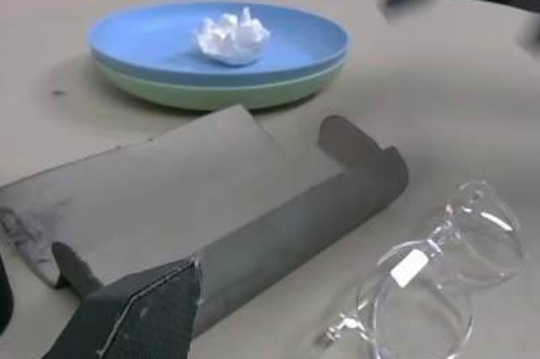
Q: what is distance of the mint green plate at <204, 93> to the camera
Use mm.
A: 370 mm.
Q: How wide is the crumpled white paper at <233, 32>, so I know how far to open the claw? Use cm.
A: 4.6 cm.
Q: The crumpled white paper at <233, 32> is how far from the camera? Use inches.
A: 17.0 in.
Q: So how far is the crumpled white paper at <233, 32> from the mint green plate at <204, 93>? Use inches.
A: 3.5 in.
